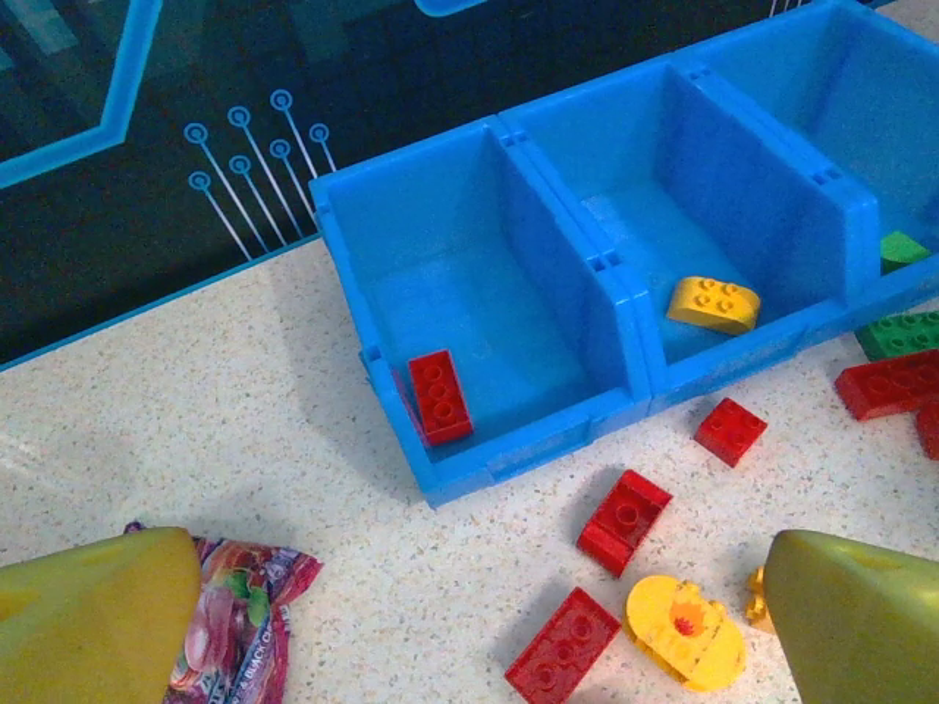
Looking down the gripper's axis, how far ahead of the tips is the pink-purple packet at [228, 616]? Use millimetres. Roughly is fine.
150 millimetres.
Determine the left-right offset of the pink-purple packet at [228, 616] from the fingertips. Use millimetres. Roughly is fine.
Left: 143 millimetres.
